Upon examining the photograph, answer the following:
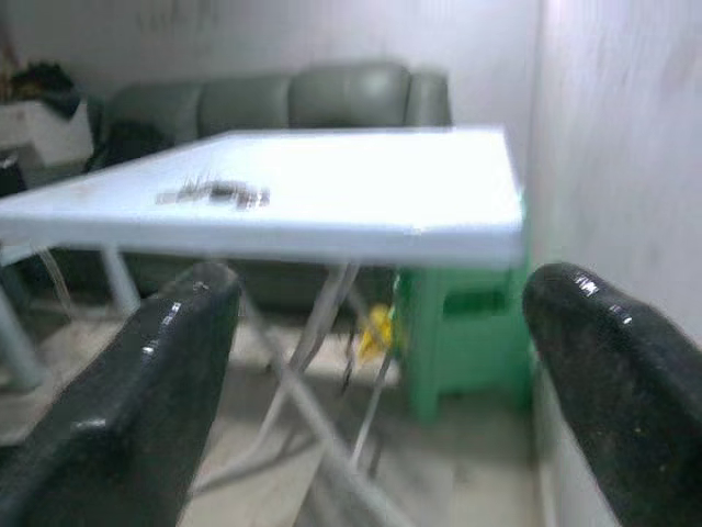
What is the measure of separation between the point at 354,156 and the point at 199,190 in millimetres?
316

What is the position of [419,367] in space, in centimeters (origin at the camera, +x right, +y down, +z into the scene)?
(16.9, 27.6, 109.5)

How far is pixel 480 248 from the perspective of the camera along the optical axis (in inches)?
17.80

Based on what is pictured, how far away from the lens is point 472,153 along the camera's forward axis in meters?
0.83

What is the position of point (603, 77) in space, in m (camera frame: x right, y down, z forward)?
(0.422, -0.294, 0.742)

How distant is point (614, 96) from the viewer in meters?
0.67

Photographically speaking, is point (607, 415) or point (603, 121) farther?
point (603, 121)

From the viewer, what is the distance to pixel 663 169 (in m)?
0.47

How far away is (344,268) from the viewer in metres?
0.78

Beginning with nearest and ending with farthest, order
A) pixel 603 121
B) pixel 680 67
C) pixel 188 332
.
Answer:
pixel 188 332
pixel 680 67
pixel 603 121

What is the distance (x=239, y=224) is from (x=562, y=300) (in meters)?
0.47

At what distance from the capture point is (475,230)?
0.45m

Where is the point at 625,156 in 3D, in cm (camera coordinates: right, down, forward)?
(36.6, -13.0, 59.2)

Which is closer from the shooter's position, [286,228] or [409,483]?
[286,228]

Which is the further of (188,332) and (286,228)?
(286,228)

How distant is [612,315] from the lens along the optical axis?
0.07 m

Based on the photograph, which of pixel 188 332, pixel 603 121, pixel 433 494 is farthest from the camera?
pixel 433 494

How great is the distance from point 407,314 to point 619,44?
719 millimetres

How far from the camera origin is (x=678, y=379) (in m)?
0.06

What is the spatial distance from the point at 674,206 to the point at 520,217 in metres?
0.15

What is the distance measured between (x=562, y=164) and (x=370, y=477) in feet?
2.79

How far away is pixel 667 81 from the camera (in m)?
0.48
